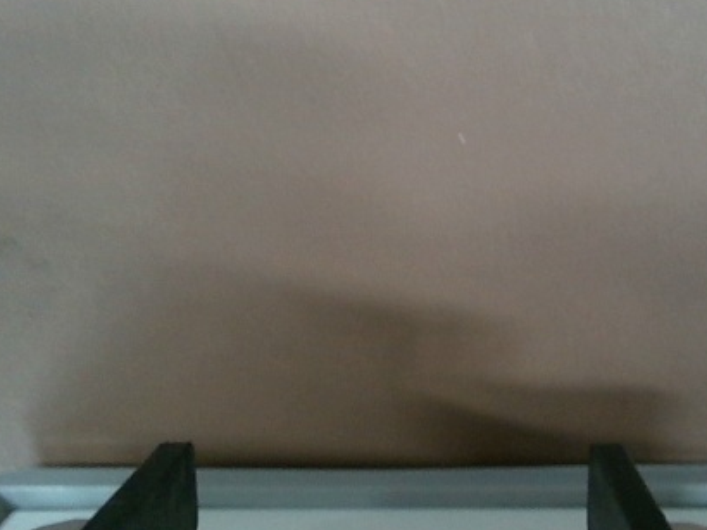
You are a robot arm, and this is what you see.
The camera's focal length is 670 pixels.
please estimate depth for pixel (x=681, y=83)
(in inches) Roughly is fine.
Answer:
approx. 7 in
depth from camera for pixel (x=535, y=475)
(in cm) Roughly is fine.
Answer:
approx. 22 cm
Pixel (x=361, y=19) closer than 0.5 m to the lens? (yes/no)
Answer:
yes
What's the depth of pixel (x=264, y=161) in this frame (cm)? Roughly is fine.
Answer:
approx. 21 cm
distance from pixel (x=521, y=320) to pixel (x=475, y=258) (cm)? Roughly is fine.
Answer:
approx. 3 cm
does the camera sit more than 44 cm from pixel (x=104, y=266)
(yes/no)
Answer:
no
